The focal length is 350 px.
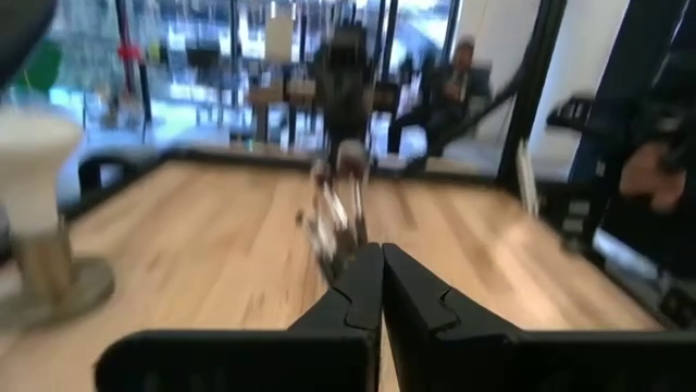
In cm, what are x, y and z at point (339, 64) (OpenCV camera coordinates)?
(-1.6, -20.8, 54.5)

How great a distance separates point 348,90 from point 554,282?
1.290ft

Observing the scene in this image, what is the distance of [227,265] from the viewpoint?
42.5 centimetres

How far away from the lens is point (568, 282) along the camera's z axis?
1.502 ft

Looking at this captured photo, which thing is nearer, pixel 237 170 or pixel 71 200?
pixel 71 200

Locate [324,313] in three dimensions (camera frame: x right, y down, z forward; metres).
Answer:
(-0.005, 0.021, 0.064)

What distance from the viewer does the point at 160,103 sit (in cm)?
376.5

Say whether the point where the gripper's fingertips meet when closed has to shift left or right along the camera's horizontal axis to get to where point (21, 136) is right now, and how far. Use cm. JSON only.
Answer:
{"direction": "left", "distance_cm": 26.1}

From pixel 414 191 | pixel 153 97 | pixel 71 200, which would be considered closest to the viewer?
pixel 71 200

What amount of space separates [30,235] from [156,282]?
11.8cm

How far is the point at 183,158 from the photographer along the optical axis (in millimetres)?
752

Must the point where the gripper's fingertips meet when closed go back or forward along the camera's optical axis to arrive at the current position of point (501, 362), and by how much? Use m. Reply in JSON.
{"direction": "back", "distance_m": 0.070}

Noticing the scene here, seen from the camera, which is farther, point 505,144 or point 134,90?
point 134,90

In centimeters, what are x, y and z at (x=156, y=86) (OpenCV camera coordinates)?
(-205.1, -119.0, 368.9)

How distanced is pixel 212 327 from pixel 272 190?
0.358 m

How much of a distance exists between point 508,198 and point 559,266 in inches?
10.40

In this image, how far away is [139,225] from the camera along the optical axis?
488 mm

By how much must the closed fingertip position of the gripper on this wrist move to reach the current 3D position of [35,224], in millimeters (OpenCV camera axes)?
(-284, 3, 193)

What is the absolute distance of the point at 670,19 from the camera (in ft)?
6.632

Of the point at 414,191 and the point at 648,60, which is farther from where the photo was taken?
the point at 648,60

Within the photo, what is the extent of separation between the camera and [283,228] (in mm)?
525

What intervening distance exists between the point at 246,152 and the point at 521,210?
58.8 cm

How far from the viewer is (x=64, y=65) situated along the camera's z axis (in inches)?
145.22

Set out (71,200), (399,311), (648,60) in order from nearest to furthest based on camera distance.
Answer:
1. (399,311)
2. (71,200)
3. (648,60)

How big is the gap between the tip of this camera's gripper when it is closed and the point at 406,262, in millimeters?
21

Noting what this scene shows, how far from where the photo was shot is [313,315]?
64 mm

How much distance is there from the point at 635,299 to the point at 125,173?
2.600 ft
